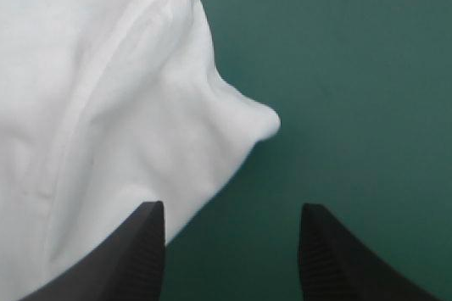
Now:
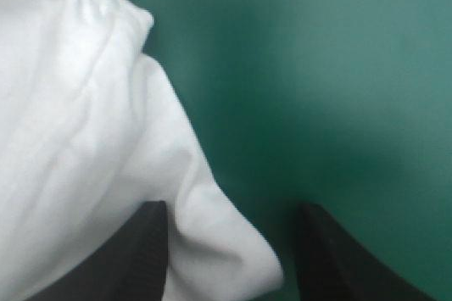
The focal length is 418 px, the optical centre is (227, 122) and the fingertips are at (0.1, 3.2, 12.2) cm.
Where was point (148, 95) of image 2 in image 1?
[191, 15]
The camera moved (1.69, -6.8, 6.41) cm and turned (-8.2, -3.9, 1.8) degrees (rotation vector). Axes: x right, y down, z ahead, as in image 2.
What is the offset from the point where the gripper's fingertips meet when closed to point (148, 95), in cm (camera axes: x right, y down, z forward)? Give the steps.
Same point in image 1: (191, 15)
Lens distortion: small
Without the rotation = (191, 15) rotated by (8.2, 3.9, -1.8) degrees = (214, -50)
Shift in y = -50 - 95 = -145 px
Pixels from centre = -50 - 122 = -172 px
Depth = (focal length * move down - pixels from centre * move ahead) / shift = (418 * (-6.8) - (-172) * 6.41) / (-145) = (-2842.4 - (-1102.52)) / (-145) = -1739.88 / (-145) = 12.0 cm
Right of the camera = (x - centre x) * depth / focal length = (148 - 227) * 12.0 / 418 = -2.3 cm
Down from the camera = (y - centre y) * depth / focal length = (95 - 122) * 12.0 / 418 = -0.8 cm
Offset = (right, down, depth) - fingertips = (-2.3, -0.8, 12.0) - (0.1, 3.2, 12.2) = (-2.4, -4.0, -0.2) cm
Would the fingertips close on that exact spot? no
